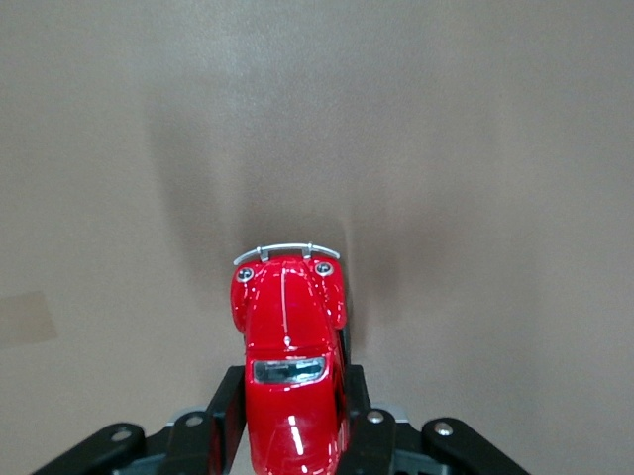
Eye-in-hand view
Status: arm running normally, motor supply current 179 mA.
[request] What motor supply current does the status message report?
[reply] 179 mA
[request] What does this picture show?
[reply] A shiny red toy car is held between the black jaws of a gripper above a plain greyish-beige surface.
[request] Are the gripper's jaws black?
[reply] Yes, they are black
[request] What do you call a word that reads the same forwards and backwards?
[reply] A palindrome
[request] depth of the toy at (289, 328)
[reply] About 5.3 inches
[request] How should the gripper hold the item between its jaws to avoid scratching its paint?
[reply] Gently, by its sides
[request] So how far away from us is pixel (275, 147) in this picture?
[reply] About 6.1 inches
